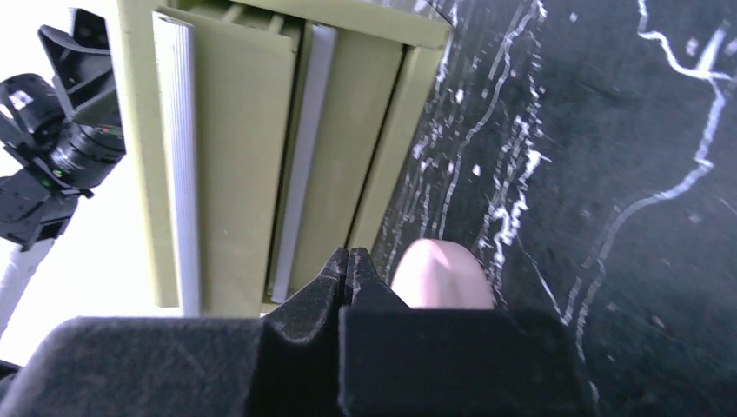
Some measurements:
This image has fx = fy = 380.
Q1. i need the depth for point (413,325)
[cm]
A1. About 3.3 centimeters from the camera.

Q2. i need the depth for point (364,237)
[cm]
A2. About 29.8 centimeters from the camera.

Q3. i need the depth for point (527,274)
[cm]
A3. About 11.6 centimeters from the camera.

